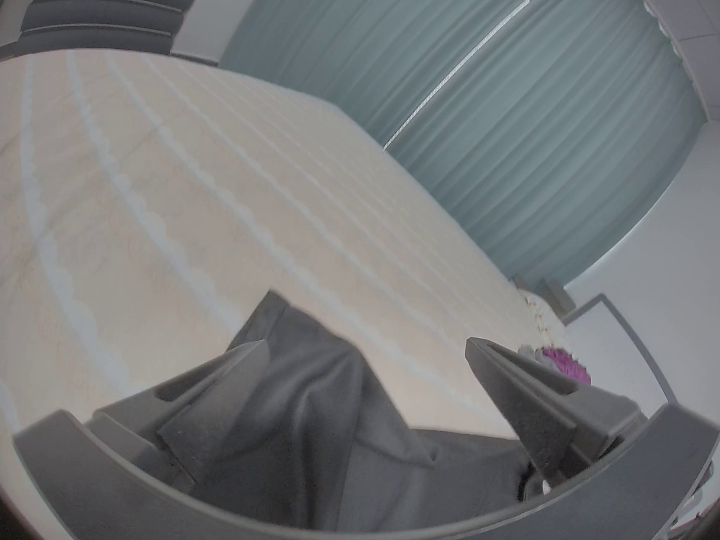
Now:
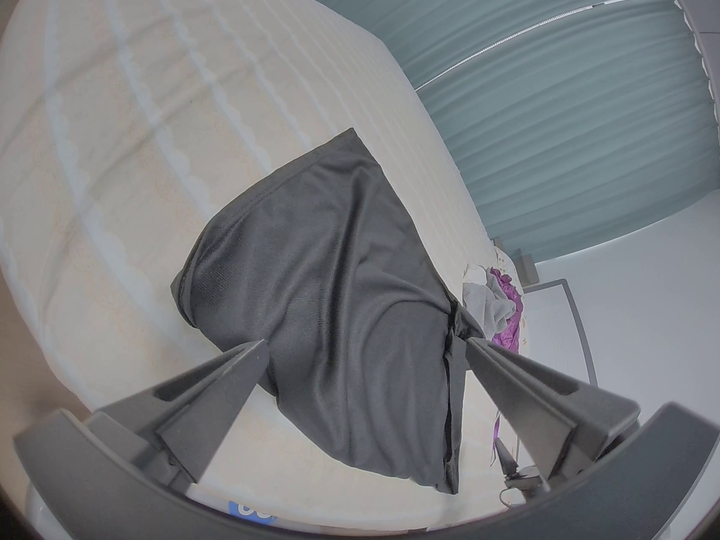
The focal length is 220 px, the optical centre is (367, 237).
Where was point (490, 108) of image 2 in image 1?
[469, 142]
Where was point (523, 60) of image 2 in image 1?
[488, 79]
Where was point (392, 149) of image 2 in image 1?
[374, 264]
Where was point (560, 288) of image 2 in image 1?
[601, 305]
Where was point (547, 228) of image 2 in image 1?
[566, 246]
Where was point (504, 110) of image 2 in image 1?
[485, 138]
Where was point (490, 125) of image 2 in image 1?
[475, 160]
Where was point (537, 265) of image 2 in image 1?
[566, 288]
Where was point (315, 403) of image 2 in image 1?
out of view
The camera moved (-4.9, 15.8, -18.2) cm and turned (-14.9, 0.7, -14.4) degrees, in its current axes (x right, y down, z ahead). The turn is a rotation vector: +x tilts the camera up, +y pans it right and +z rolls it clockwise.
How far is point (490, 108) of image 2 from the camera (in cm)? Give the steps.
Same point in image 1: (469, 142)
Lens distortion: too large to triangulate
Depth by eye ≈ 122.2 cm
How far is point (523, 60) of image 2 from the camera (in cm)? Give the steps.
Same point in image 1: (488, 79)
Lens distortion: too large to triangulate
Depth by eye ≈ 95.9 cm
